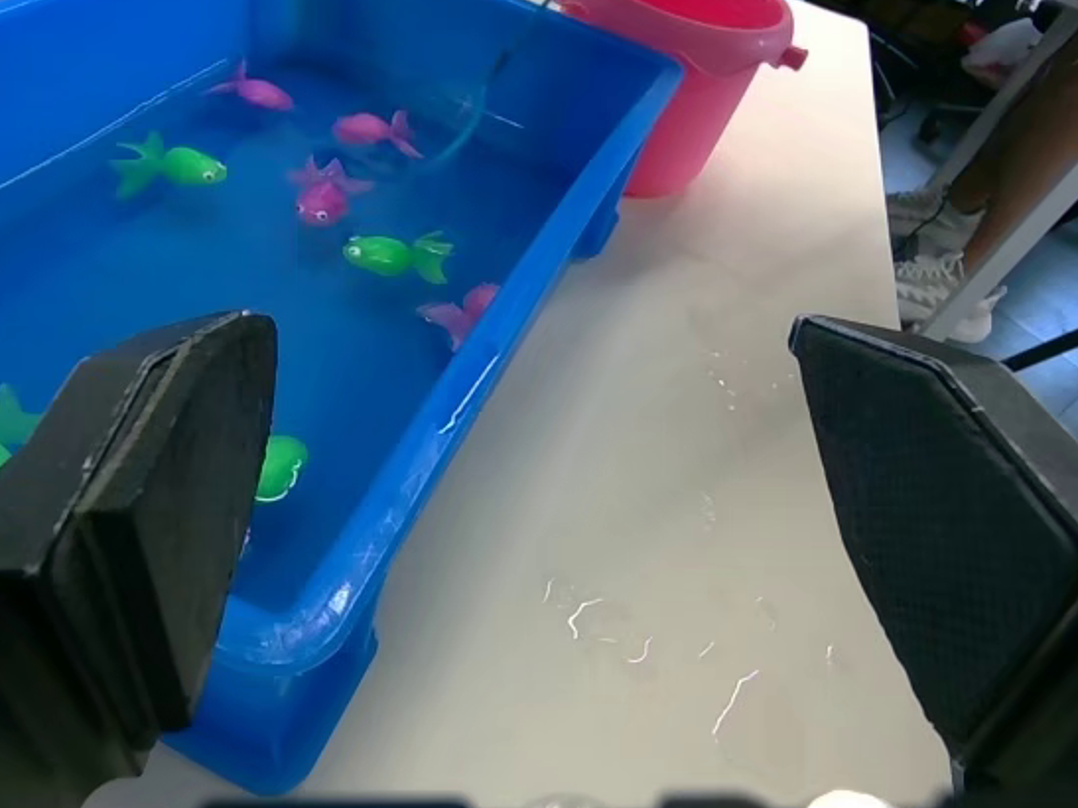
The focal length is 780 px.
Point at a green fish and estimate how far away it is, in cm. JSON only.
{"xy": [190, 168], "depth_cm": 29.7}
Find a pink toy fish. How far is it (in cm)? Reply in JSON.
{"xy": [361, 129], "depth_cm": 34.3}
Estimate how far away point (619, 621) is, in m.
0.234
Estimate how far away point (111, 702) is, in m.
0.063
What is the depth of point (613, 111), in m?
0.329
